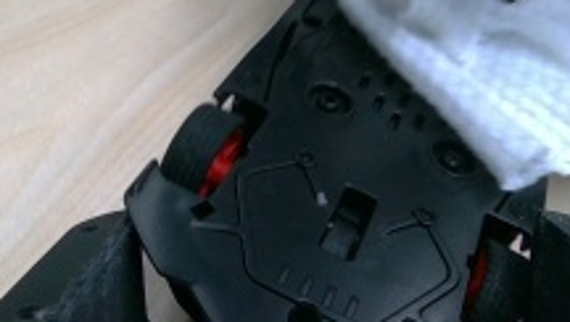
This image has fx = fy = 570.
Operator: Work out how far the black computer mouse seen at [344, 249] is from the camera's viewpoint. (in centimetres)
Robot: 8.5 cm
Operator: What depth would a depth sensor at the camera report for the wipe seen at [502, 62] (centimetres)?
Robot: 12.2 cm
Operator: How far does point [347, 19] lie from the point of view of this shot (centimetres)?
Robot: 11.1 cm
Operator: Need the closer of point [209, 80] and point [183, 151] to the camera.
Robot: point [183, 151]
